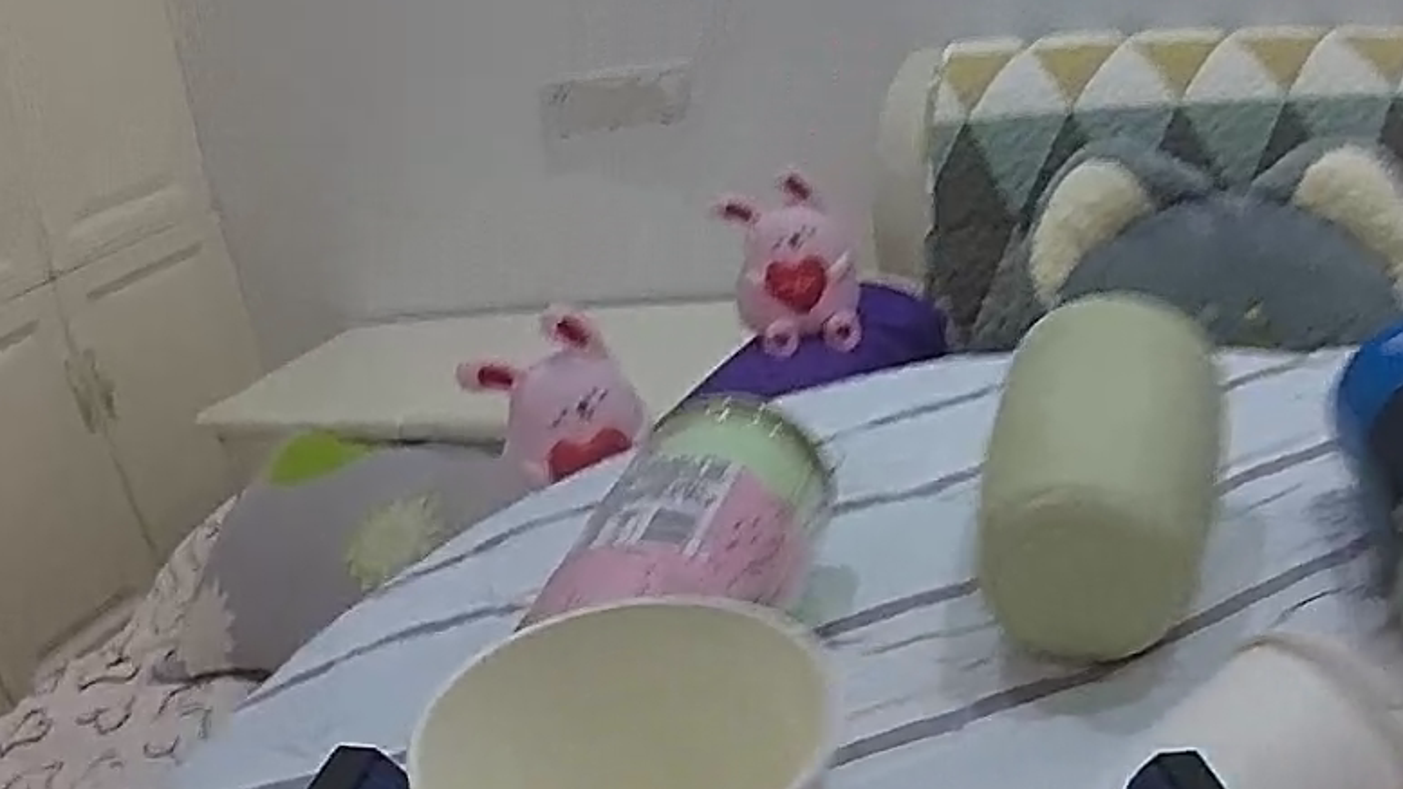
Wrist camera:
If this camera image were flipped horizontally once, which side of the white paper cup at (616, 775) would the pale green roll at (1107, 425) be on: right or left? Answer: Left
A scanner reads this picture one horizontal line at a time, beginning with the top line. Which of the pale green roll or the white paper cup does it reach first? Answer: The pale green roll
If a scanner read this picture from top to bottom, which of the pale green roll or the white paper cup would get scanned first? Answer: The pale green roll
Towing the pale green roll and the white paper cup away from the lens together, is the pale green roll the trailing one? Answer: No
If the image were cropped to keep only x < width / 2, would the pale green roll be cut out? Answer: Yes
